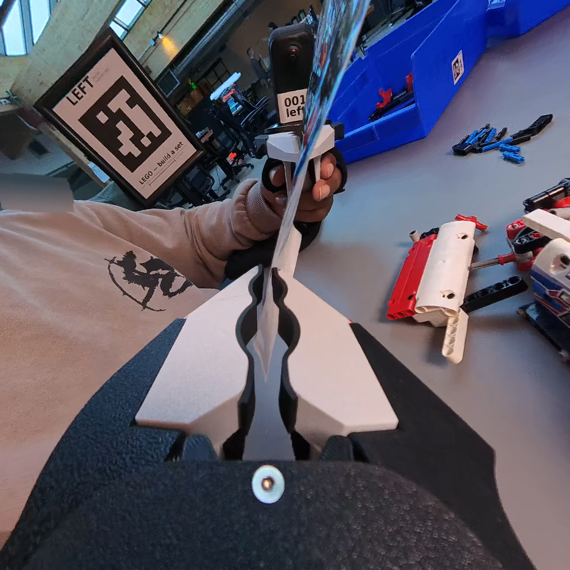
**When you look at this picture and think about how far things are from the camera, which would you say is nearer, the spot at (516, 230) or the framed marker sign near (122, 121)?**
That's the spot at (516, 230).

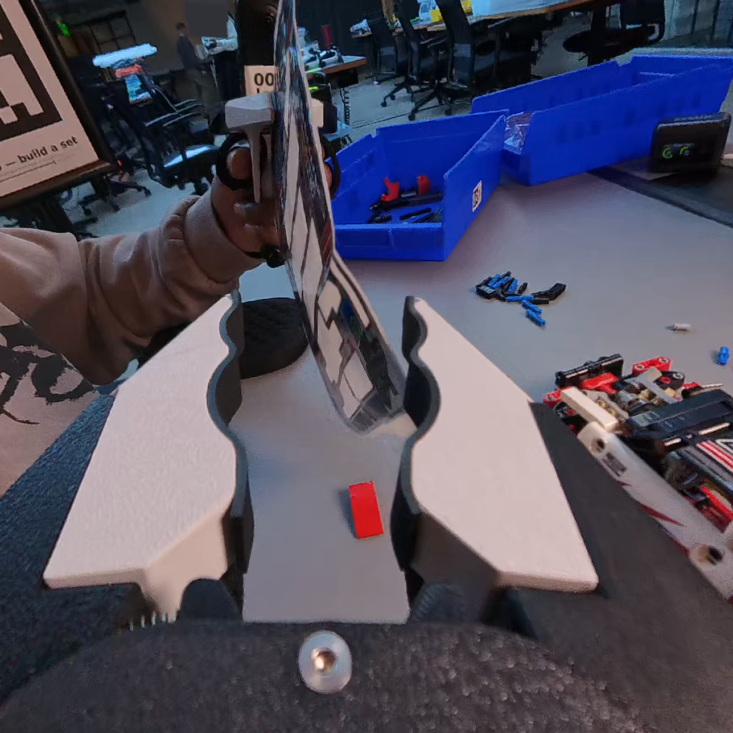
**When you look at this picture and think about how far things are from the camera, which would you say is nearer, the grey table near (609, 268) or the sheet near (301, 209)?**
That's the sheet.

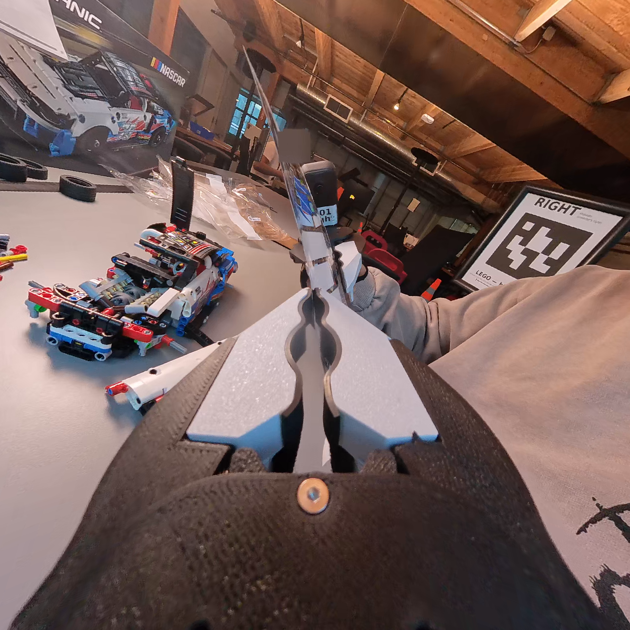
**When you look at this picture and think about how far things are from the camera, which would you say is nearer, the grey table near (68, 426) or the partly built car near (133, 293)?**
That's the grey table.

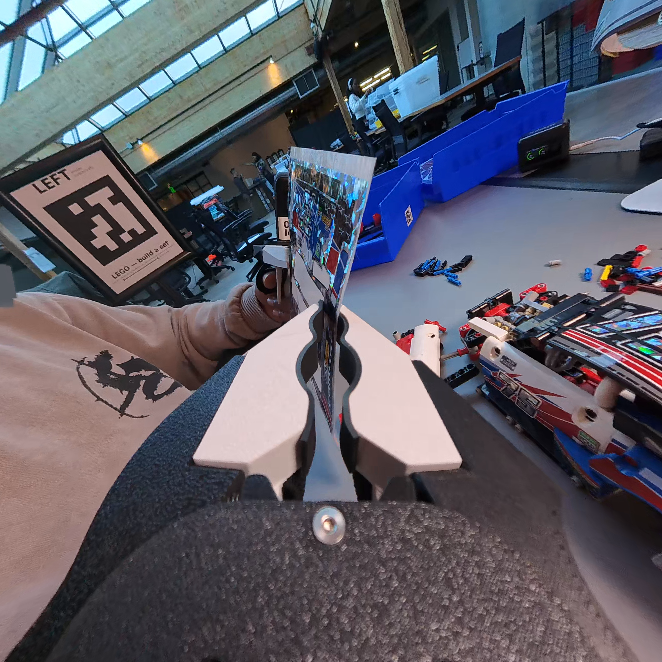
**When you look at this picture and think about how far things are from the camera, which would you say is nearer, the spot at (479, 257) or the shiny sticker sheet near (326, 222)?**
That's the shiny sticker sheet near (326, 222).

